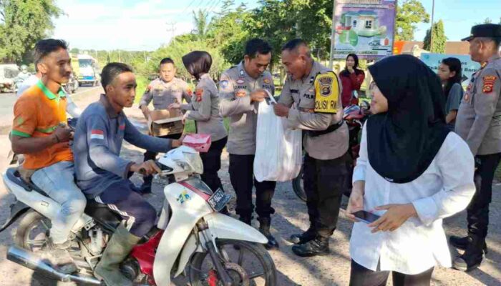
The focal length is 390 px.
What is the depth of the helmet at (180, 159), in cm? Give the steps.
Opposite edges: (157, 160), (202, 161)
True size ≈ 29.6 cm
Size in pixels = √((202 - 157)² + (161 - 160)²) = 45 px
Depth = focal length × true size / size in pixels = 390 × 29.6 / 45 = 256.5 cm
